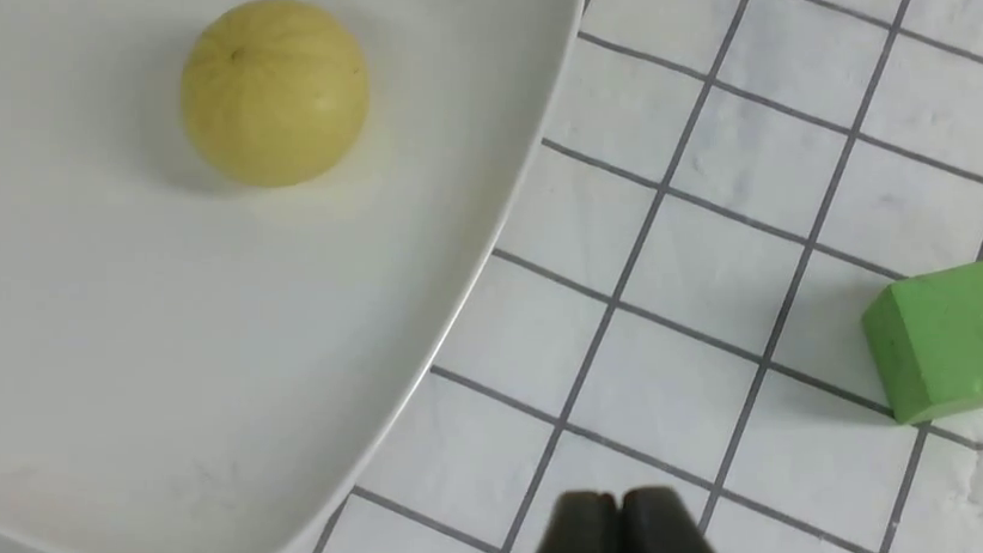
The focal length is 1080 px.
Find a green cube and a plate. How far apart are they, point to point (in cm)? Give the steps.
Green cube: at (959, 338), depth ≈ 28.4 cm
Plate: at (22, 344), depth ≈ 32.1 cm
Gap in the image plane ≈ 26.3 cm
Depth gap = 32.1 - 28.4 = 3.7 cm
Straight-line distance = sqrt(gap in the image plane^2 + depth gap^2) = sqrt(26.3^2 + 3.7^2) = 26.6 cm
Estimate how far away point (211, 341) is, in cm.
31.9
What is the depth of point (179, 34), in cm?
35.1
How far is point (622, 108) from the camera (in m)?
0.347
